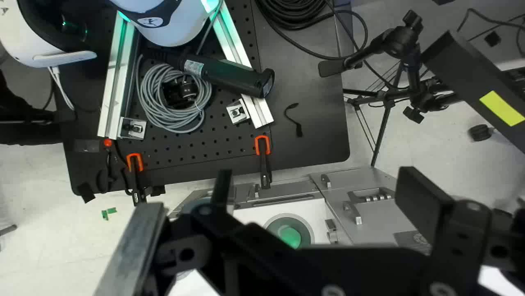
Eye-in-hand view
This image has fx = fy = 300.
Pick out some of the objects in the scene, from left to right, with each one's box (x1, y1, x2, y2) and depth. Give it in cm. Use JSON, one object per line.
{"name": "black perforated plate", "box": [120, 4, 271, 170], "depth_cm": 68.3}
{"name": "orange black clamp", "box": [126, 153, 147, 206], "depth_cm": 68.1}
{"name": "coiled grey cable", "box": [135, 63, 212, 134], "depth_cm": 66.9}
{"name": "orange black clamp", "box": [255, 135, 272, 189], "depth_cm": 67.0}

